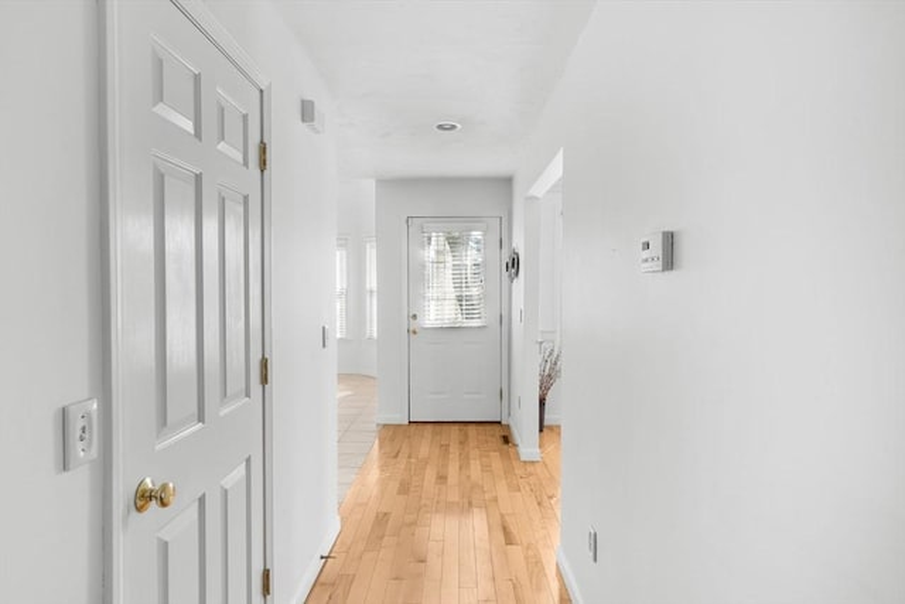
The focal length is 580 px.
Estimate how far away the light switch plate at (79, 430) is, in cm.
102.1
